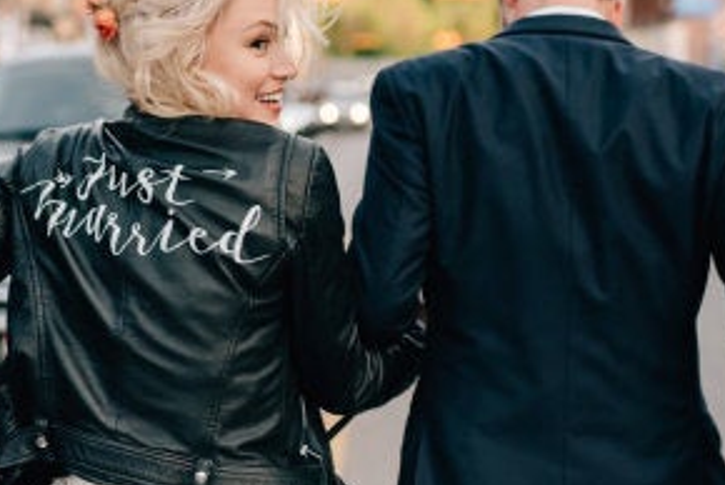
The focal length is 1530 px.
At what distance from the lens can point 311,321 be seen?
94.5 inches

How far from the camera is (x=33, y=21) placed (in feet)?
159

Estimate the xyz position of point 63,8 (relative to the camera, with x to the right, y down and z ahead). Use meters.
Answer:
(-10.34, -8.09, 52.52)

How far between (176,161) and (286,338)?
1.09 feet

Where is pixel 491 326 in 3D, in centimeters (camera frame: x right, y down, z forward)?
(21, 14, 252)

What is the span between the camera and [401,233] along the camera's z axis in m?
2.48

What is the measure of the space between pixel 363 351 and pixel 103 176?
0.51 meters

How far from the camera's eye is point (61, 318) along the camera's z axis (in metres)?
2.44

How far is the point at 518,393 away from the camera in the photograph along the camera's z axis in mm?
2505

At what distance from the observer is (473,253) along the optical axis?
2.51 metres

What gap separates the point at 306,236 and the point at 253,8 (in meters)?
0.37

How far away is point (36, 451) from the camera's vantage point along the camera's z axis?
244 cm

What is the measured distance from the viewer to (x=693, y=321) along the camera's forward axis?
261cm

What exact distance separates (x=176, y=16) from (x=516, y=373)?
0.80 m

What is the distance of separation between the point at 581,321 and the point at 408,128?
42 cm

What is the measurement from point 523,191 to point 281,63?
1.45 feet

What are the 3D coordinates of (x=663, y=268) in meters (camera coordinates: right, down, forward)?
(0.49, 0.04, 2.52)

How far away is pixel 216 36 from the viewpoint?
238 centimetres
